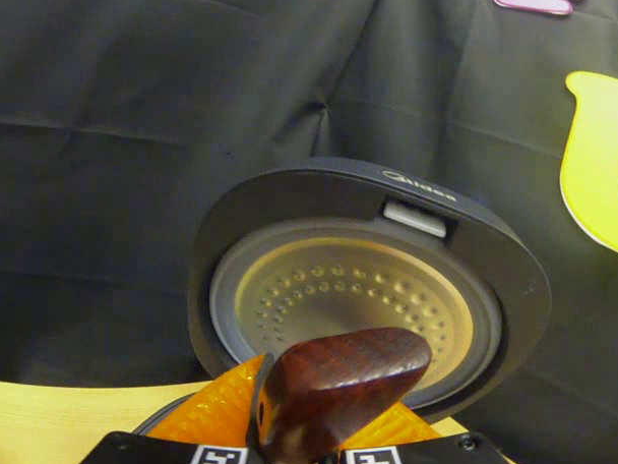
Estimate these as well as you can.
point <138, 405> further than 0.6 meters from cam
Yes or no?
no

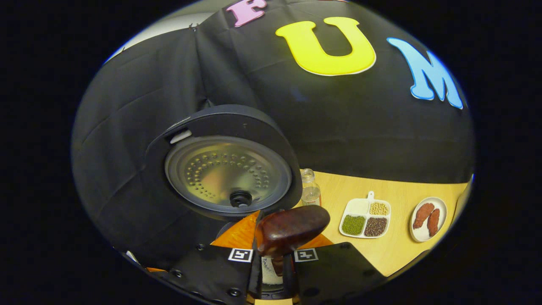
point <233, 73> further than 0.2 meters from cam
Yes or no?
yes

